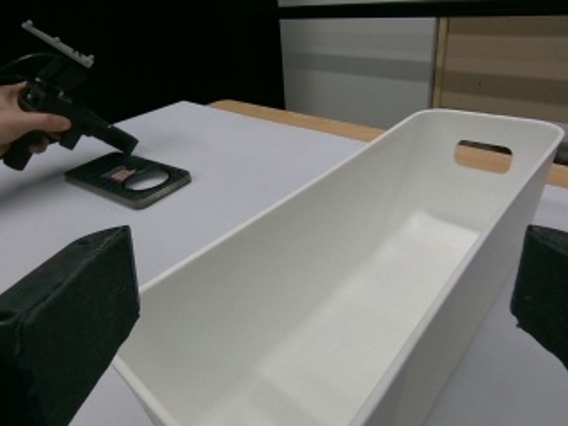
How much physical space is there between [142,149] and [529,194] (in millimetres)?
495

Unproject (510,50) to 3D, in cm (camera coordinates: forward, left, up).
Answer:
(128.2, -76.3, 54.8)

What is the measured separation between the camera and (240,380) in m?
0.212

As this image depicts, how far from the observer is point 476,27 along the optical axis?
131.1 cm

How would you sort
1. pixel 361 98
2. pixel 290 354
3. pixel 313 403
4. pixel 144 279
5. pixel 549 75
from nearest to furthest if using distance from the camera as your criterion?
pixel 313 403, pixel 290 354, pixel 144 279, pixel 549 75, pixel 361 98

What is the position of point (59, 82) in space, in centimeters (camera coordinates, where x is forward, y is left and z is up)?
(45.2, 26.3, 15.3)

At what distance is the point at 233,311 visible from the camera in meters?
0.195

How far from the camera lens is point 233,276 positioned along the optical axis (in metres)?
0.187

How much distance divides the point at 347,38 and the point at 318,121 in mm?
1148

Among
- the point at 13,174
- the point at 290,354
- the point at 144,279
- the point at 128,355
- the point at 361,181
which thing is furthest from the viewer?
the point at 13,174

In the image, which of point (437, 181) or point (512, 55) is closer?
point (437, 181)

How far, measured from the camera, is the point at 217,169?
0.473m

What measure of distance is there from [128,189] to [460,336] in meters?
0.369

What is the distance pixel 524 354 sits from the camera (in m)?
0.215

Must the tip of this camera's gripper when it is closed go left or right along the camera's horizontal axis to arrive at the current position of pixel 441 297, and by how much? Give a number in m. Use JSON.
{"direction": "right", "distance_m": 0.044}

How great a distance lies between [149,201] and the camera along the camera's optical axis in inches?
16.20

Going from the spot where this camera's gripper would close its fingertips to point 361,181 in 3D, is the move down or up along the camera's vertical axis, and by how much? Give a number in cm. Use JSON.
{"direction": "up", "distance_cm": 2.7}

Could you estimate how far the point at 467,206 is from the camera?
1.017ft

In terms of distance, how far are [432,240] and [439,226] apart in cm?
2.0

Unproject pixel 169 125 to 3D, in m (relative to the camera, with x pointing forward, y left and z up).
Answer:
(0.649, 0.192, 0.147)

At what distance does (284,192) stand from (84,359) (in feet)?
1.123

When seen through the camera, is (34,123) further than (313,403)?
Yes

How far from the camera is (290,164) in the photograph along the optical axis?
0.464 meters

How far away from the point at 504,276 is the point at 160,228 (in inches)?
11.48

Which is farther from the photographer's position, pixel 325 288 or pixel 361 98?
pixel 361 98

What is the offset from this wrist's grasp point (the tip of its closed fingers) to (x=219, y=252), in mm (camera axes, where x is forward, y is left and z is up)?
(63, 39, -12)

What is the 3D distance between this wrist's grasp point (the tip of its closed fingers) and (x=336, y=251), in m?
0.146
